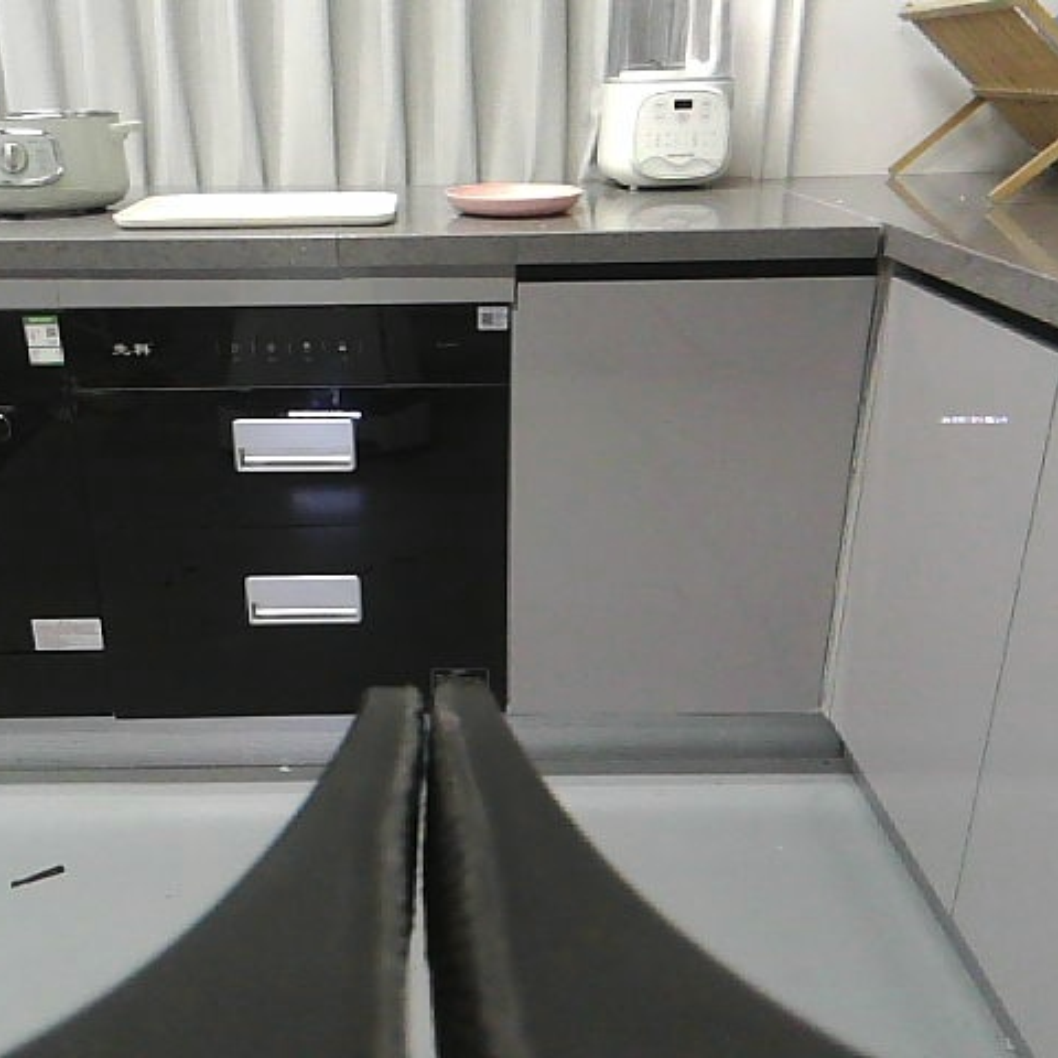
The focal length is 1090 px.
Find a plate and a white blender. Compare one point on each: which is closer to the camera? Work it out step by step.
Plate: pixel (486, 199), depth ≈ 147.3 cm
White blender: pixel (666, 93), depth ≈ 170.0 cm
Compare the depths: 147.3 < 170.0
Closer to the camera: plate
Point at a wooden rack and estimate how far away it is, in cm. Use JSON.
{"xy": [1015, 54], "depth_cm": 155.9}
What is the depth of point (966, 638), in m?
1.171
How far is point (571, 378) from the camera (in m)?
1.437
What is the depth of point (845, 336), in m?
1.414
